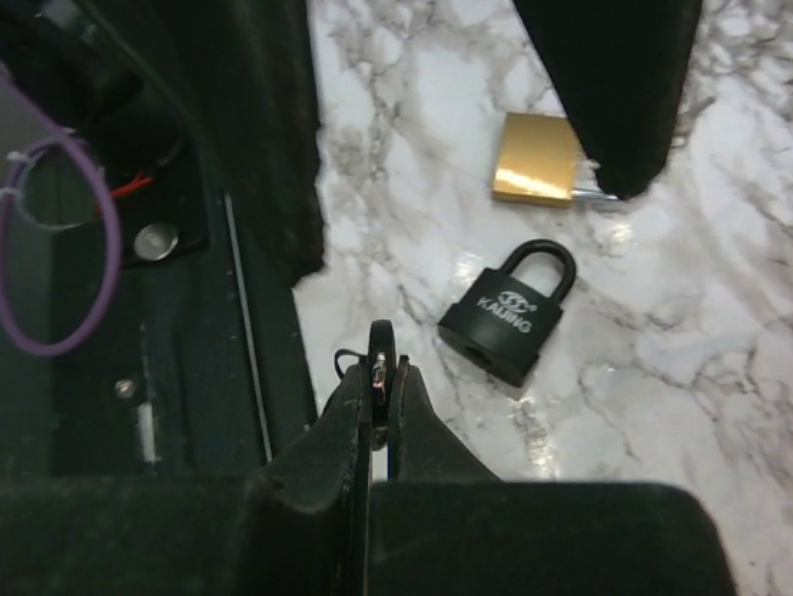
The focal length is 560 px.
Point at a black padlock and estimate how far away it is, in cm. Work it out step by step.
Location: (504, 320)
Opposite edges: (478, 279), (554, 327)
Size in the image = sqrt((554 - 478)^2 + (327 - 279)^2) = 90 px
True size ≈ 5.0 cm
Depth = focal length * true size / size in the image = 560 * 5.0 / 90 = 31.1 cm
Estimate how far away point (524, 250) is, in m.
0.337
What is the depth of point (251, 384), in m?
0.338
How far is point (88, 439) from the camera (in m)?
0.331
